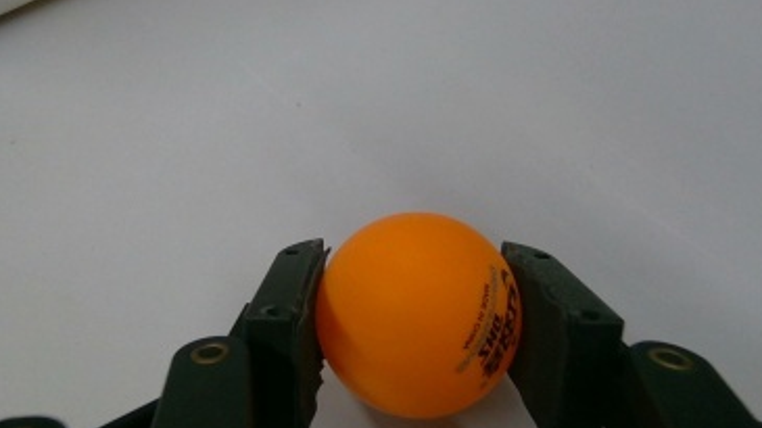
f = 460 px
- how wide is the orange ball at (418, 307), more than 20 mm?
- yes
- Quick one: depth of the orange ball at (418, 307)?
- 63 mm
